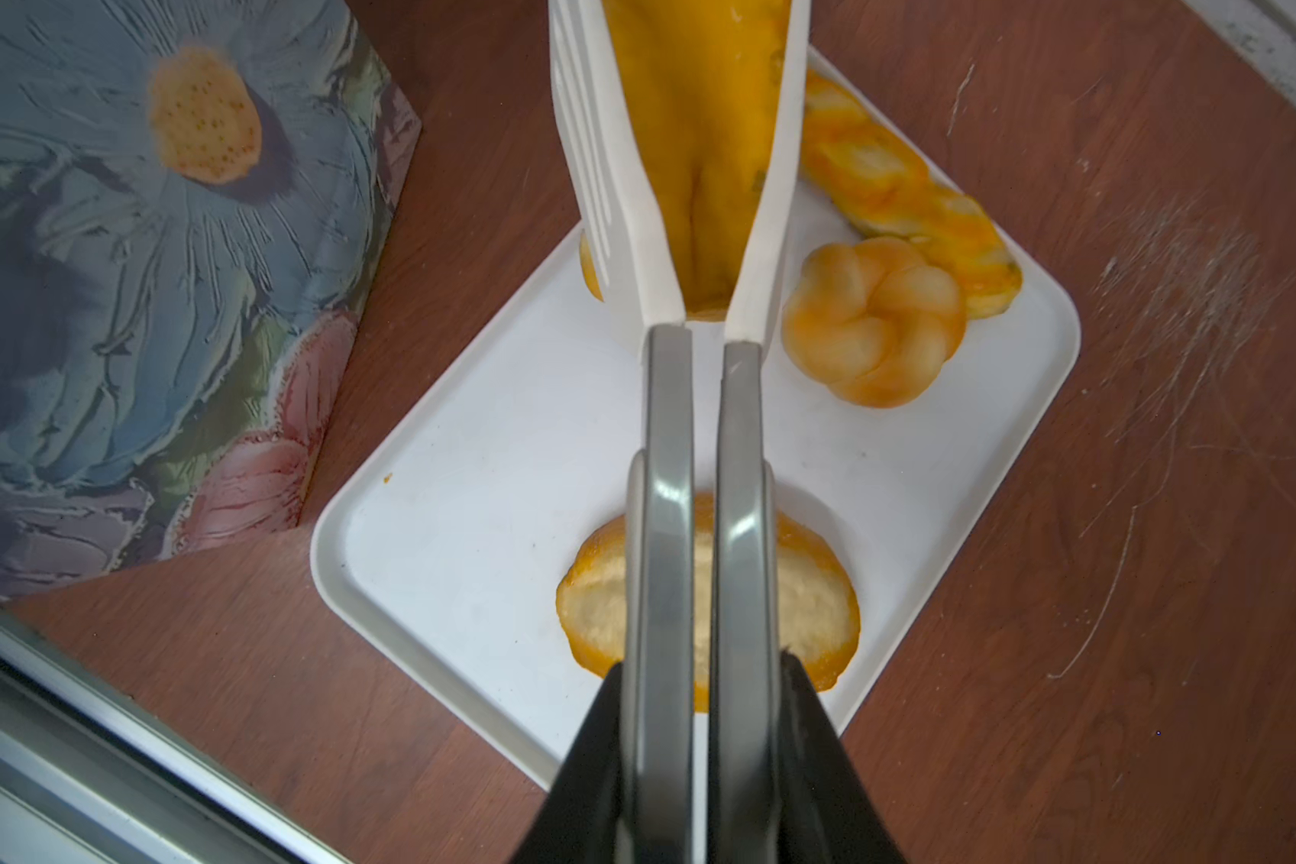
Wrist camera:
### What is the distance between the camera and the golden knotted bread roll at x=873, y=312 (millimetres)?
269 millimetres from the camera.

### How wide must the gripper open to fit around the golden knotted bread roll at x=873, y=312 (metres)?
Close to 0.087 metres.

